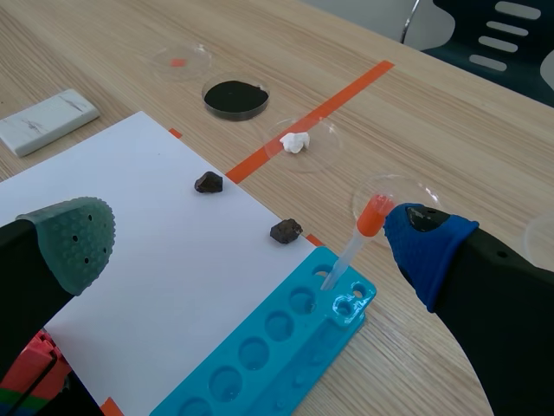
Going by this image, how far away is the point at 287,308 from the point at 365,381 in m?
0.080

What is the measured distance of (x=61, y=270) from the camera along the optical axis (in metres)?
0.089

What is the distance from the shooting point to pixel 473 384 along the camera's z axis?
255mm

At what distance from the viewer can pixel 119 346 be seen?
0.265 meters

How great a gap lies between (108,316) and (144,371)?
57 mm

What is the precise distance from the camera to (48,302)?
87 millimetres

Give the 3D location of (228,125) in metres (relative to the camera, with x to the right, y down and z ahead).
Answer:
(-0.067, -0.102, 0.425)

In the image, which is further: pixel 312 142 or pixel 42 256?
pixel 312 142

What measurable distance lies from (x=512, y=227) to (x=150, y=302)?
14.12 inches

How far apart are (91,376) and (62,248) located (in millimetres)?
218

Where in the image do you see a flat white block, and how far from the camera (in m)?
[48, 122], 0.401 m

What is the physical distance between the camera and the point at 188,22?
578mm

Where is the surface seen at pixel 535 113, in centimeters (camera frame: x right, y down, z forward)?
(34.2, -12.6, 45.2)

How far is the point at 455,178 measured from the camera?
1.252 ft

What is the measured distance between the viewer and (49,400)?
236mm

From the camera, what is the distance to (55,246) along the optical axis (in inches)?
3.41

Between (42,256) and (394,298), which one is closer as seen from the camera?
(42,256)

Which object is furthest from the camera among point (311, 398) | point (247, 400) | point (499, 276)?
point (311, 398)

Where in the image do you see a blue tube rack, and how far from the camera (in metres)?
(259, 364), 0.246 metres
